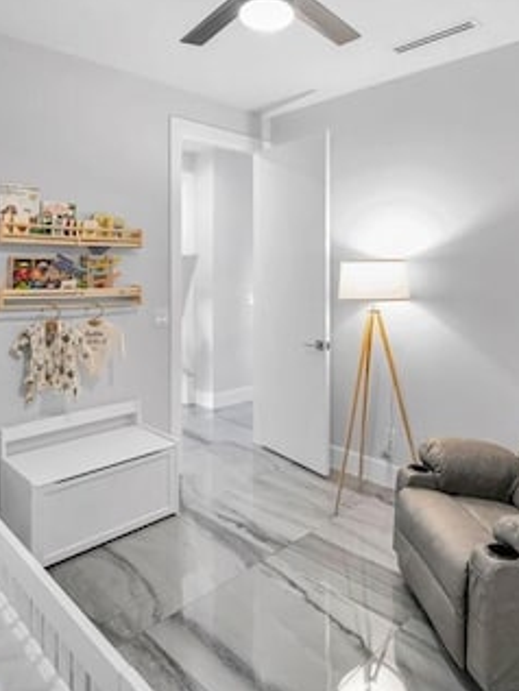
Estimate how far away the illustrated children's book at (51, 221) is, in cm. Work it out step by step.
Opposite edges: (30, 221), (78, 221)
True size ≈ 25.8 cm
Apparent size = 78 - 30 = 48 px
Focal length ≈ 510 px
Depth = focal length × true size / apparent size = 510 × 25.8 / 48 = 274.1 cm
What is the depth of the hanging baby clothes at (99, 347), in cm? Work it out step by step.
Opposite edges: (99, 316), (99, 377)
True size ≈ 35.6 cm
Apparent size = 377 - 316 = 61 px
Depth = focal length × true size / apparent size = 510 × 35.6 / 61 = 297.6 cm
